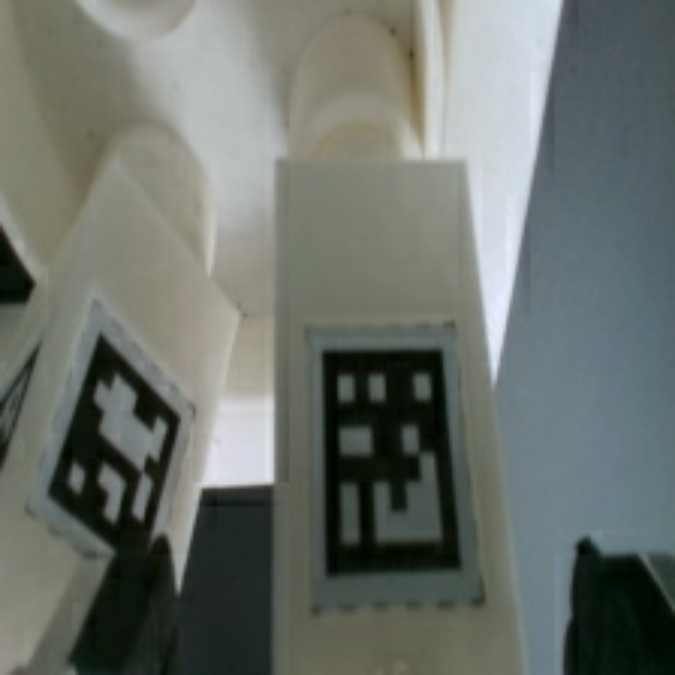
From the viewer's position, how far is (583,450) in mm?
202

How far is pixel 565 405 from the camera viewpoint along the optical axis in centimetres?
18.9

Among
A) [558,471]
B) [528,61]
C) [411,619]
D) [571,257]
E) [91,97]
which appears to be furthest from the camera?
[558,471]

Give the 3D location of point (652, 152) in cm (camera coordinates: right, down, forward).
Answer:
(9.2, -3.0, 14.2)

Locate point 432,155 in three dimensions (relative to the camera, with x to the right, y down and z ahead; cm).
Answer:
(2.0, -2.2, 10.5)

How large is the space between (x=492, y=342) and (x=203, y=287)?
0.251ft

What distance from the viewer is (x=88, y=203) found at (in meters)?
0.10

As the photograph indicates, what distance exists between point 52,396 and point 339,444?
0.05 meters

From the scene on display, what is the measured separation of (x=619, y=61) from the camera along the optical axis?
130 millimetres

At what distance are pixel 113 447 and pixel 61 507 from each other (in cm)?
1.2

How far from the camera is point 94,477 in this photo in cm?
9.2

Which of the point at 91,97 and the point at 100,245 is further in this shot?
the point at 91,97

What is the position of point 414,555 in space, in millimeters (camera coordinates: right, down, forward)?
(11, 19, 71)

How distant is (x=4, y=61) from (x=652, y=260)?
0.617 ft

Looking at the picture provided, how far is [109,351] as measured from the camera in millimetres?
97

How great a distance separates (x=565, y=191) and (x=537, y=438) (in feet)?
0.23

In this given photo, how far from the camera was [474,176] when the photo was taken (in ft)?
0.35

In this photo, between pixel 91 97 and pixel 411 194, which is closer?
pixel 411 194

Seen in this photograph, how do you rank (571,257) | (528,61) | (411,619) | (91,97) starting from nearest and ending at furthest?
(411,619) → (528,61) → (91,97) → (571,257)

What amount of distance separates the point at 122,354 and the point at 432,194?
65 millimetres

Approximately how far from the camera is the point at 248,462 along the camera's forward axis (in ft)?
0.49

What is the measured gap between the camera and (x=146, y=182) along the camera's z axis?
4.62 inches

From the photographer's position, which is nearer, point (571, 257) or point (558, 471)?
point (571, 257)
